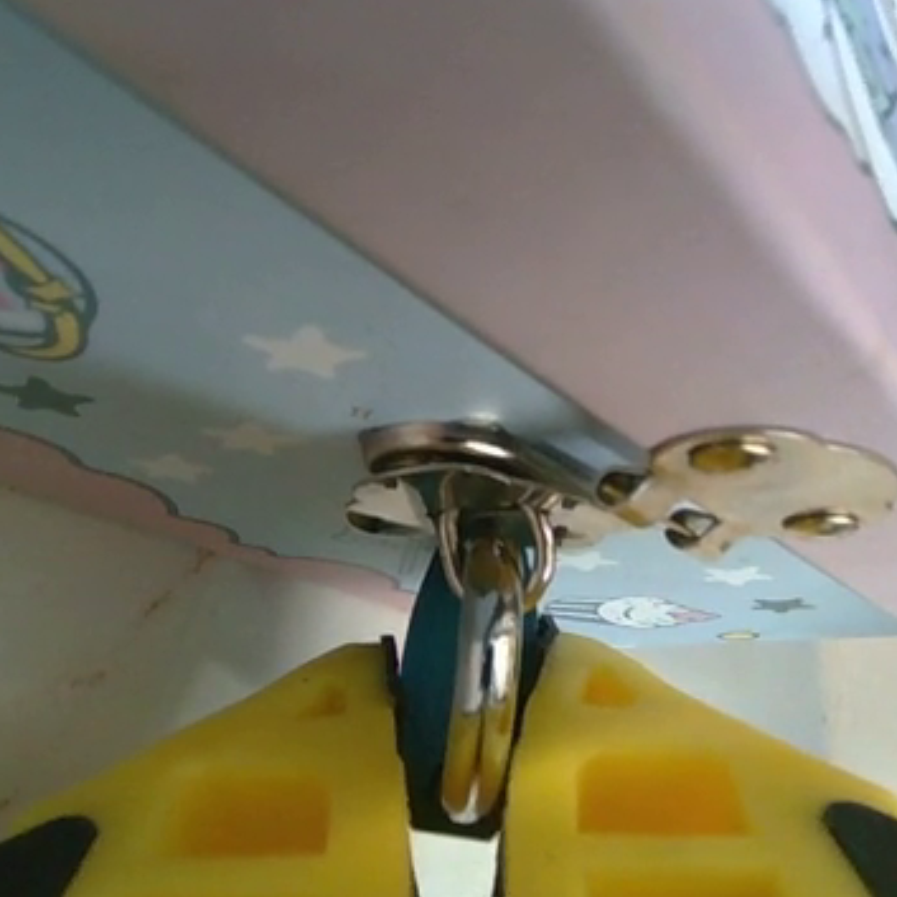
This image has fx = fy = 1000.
Q: What distance is the padlock at [486, 694] from the camera at? In meters, please.
A: 0.072 metres
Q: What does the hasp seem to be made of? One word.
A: Metal
Q: Determine the lateral and vertical displacement of the end effector required to align it with the padlock at [486, 694] in the gripper's frame. In meters, please.
A: right: 0.002 metres; up: 0.017 metres
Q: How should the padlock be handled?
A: Grip its body firmly and move it gently so the latch isn't strained.
Q: distance left right from fingers to the hasp at [786, 473]? In meters, please.
A: right: 0.022 metres
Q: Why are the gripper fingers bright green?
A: They aren't; they're yellow.
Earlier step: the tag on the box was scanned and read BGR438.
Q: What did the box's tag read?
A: It read BGR438.
